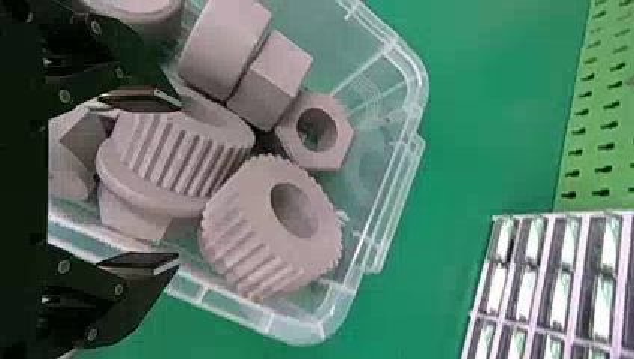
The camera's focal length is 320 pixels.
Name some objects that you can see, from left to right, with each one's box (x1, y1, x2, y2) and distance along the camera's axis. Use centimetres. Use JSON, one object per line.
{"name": "gray hex nut", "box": [48, 105, 106, 202], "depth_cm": 23.8}
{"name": "clear plastic bin", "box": [49, 0, 429, 346], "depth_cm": 34.6}
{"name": "gray hex nut", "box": [96, 139, 208, 244], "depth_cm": 23.5}
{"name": "gray plastic gear", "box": [112, 87, 254, 197], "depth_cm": 23.7}
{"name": "gray hex nut", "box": [178, 0, 271, 102], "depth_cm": 26.7}
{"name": "gray plastic gear", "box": [199, 156, 342, 301], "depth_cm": 22.6}
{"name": "gray hex nut", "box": [227, 31, 313, 132], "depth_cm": 28.9}
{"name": "gray hex nut", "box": [275, 91, 354, 171], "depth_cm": 39.8}
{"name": "green pegboard", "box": [555, 0, 634, 211], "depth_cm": 59.7}

